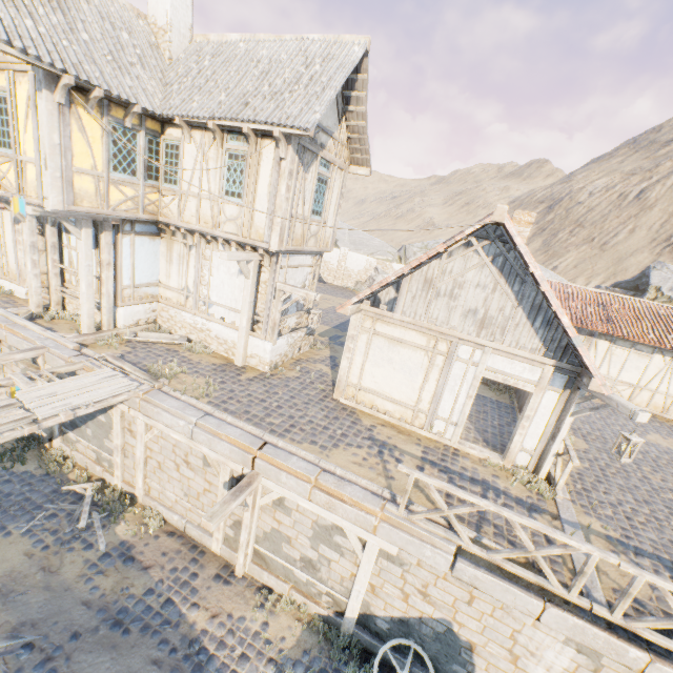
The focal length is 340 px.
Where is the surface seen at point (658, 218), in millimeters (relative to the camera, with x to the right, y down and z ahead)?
(42982, -15776, 44875)

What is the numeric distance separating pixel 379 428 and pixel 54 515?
8671 millimetres

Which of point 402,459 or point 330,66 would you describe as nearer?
point 402,459

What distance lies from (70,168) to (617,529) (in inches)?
609

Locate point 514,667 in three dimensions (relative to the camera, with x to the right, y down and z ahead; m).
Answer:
(3.19, 5.92, 6.02)

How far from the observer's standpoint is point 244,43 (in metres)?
10.6

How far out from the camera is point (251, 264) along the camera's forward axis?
10180 millimetres

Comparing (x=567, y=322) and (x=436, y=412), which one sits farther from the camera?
(x=436, y=412)

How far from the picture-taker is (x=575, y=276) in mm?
43125

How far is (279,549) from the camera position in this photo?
7.75m

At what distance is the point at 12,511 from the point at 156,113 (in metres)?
11.2

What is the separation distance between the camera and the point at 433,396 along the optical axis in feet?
30.1

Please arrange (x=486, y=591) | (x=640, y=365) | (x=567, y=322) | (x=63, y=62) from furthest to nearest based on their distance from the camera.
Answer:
(x=640, y=365), (x=63, y=62), (x=567, y=322), (x=486, y=591)

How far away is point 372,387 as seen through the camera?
9867mm

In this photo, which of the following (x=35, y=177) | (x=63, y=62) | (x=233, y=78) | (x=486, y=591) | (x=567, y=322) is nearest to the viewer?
(x=486, y=591)

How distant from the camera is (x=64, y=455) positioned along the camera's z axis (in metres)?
10.4

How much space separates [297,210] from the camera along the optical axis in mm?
9992

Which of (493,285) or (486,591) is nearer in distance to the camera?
(486,591)

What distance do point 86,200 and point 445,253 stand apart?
951 cm

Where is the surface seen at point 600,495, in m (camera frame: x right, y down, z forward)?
(6.68, 4.02, 8.50)

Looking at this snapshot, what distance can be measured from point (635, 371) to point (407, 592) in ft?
48.5

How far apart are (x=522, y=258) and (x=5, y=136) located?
12.8m

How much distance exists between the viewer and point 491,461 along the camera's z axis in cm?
871
